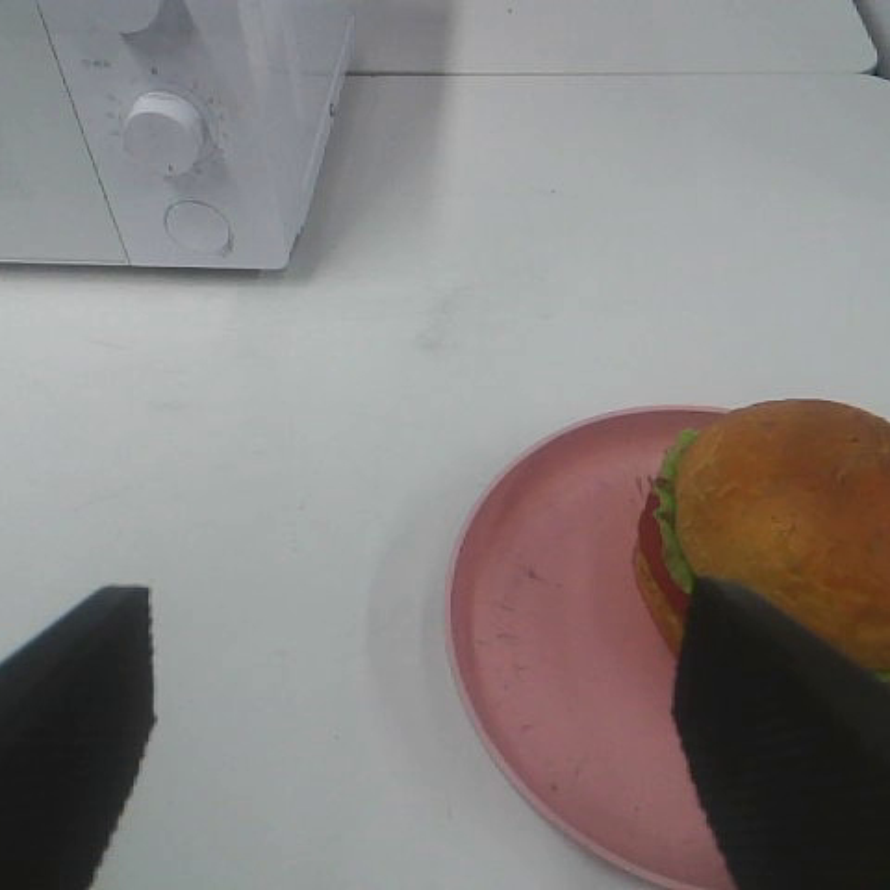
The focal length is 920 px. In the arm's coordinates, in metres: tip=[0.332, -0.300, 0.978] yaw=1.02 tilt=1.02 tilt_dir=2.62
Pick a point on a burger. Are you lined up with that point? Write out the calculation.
Burger: pixel (814, 529)
Going straight down, the gripper lands: below the picture
Error right in the picture ≈ 0.128 m
Error up in the picture ≈ 0.108 m
Picture right, in the arm's axes = (cos(yaw), sin(yaw)) = (cos(1.02), sin(1.02)) = (0.523, 0.852)
Picture up, in the arm's axes = (-sin(yaw), cos(yaw)) = (-0.852, 0.523)
Move = error right · picture right + error up · picture up = 0.128 · (0.523, 0.852) + 0.108 · (-0.852, 0.523) = (-0.025, 0.166) m
Goal = tip + move = (0.332, -0.300) + (-0.025, 0.166) = (0.307, -0.134) m
Distance to move = √((-0.025)² + 0.166²) = 0.168 m
Lined up (within 0.02 m)? 0.168 ≥ 0.02, so no
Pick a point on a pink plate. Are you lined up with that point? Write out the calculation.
Pink plate: pixel (546, 633)
Going straight down, the gripper lands: below the picture
Error right in the picture ≈ 0.048 m
Error up in the picture ≈ 0.115 m
Picture right, in the arm's axes = (cos(yaw), sin(yaw)) = (cos(1.02), sin(1.02)) = (0.523, 0.852)
Picture up, in the arm's axes = (-sin(yaw), cos(yaw)) = (-0.852, 0.523)
Move = error right · picture right + error up · picture up = 0.048 · (0.523, 0.852) + 0.115 · (-0.852, 0.523) = (-0.073, 0.101) m
Goal = tip + move = (0.332, -0.300) + (-0.073, 0.101) = (0.259, -0.199) m
Distance to move = √((-0.073)² + 0.101²) = 0.125 m
Lined up (within 0.02 m)? 0.125 ≥ 0.02, so no
